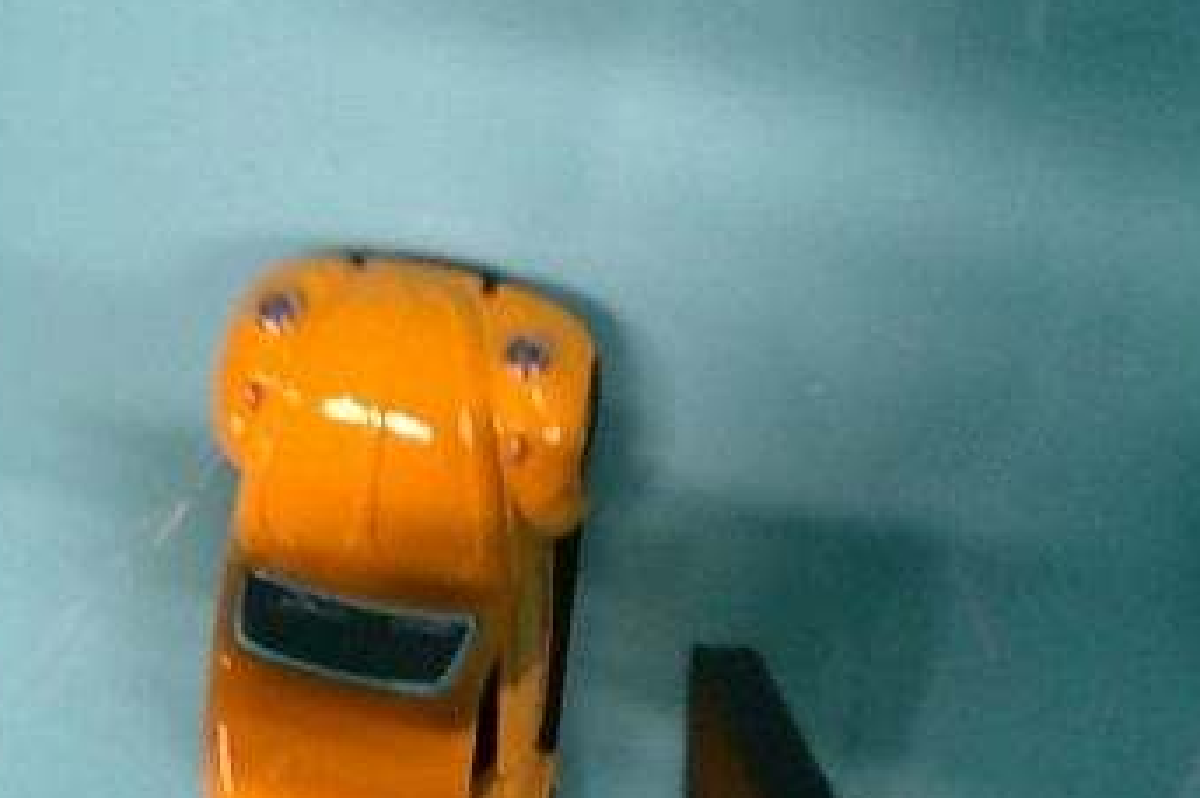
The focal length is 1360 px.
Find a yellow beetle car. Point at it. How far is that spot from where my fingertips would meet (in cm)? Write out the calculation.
Where the fingertips would meet: at (321, 731), depth ≈ 16.4 cm
Yellow beetle car: at (386, 638), depth ≈ 15.8 cm
Ahead = object depth - fingertip depth = 15.8 - 16.4 = -0.6 cm
Right of the fingertips ≈ 0.8 cm
Down from the fingertips ≈ -1.3 cm
Straight-line distance = √(ahead² + right² + down²) = √((-0.6)² + 0.8² + (-1.3)²) = 1.6 cm
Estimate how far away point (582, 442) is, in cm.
16.3
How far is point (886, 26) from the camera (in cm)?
15.6
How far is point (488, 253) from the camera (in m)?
0.177
